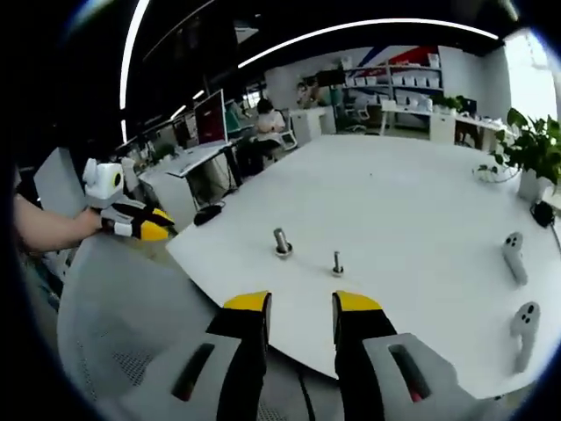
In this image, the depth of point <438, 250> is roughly 26.4 cm.
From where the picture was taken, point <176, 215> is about 215.9 cm away.
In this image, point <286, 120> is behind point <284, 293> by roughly 194.7 cm.
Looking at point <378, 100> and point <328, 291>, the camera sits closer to point <328, 291>.
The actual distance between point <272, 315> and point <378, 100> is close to 527.9 cm.
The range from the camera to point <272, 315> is 27.4 cm.
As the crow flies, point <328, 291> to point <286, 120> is 236.5 cm.
